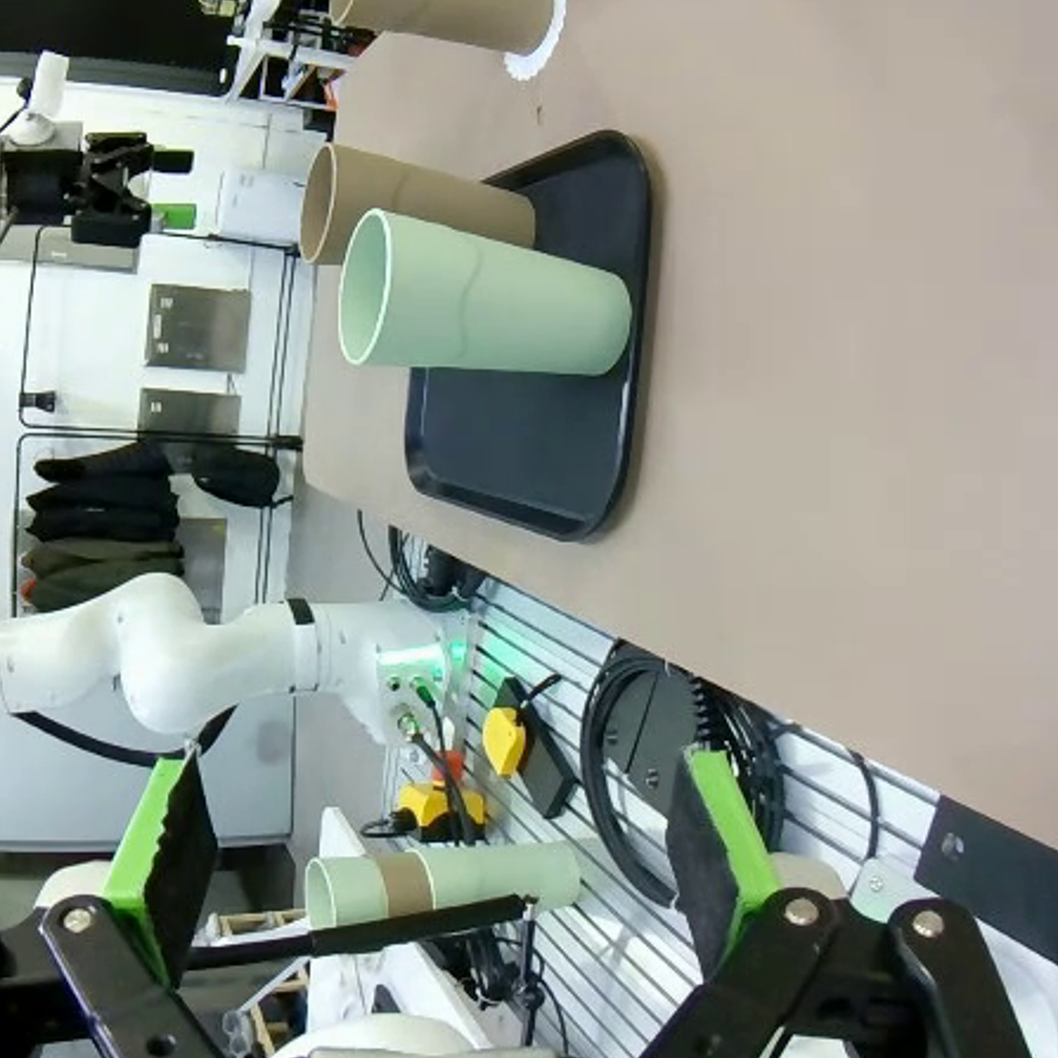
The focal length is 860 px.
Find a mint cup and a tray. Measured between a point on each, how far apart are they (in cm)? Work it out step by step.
Mint cup: at (431, 297), depth ≈ 43.3 cm
Tray: at (526, 450), depth ≈ 61.0 cm
Gap across the image ≈ 9.5 cm
Depth gap = 61.0 - 43.3 = 17.7 cm
Straight-line distance = √(gap across the image² + depth gap²) = √(9.5² + 17.7²) = 20.1 cm
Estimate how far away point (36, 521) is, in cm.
382.2
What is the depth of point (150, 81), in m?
4.049
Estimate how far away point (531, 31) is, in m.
0.580
